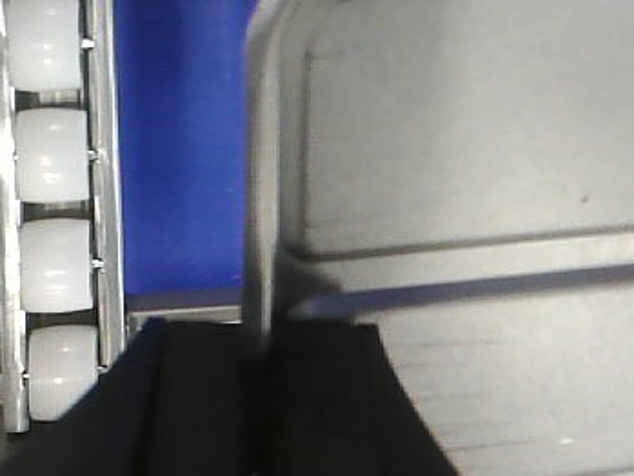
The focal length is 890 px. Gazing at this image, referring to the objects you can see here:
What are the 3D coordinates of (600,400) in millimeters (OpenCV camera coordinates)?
(45, 26, 149)

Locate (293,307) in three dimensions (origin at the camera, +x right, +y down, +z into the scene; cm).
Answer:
(-0.3, 0.9, 12.1)

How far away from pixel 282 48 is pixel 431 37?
2.1 cm

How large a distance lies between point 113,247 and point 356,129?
15.8 cm

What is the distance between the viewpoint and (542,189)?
0.135m

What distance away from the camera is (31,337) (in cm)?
25.8

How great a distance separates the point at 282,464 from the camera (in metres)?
0.084

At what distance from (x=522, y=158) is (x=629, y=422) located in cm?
5.0

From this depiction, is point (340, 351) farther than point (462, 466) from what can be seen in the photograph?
No

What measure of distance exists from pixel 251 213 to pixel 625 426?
0.075 meters

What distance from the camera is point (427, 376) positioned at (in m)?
0.137

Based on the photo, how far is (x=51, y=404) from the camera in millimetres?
258

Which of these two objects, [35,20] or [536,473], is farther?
[35,20]

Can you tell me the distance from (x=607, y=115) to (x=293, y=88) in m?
0.049

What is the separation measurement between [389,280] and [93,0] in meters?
0.164

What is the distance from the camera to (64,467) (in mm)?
78

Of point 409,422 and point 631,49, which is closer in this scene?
point 409,422

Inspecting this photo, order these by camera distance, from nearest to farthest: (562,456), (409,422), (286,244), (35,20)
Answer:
(409,422) → (286,244) → (562,456) → (35,20)

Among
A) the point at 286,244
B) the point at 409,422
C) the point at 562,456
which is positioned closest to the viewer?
the point at 409,422

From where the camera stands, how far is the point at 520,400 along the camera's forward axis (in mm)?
144

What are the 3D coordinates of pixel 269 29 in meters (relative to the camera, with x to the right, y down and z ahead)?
(-0.006, -0.026, 0.111)

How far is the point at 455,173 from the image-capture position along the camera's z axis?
5.08 inches

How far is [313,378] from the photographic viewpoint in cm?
10.1
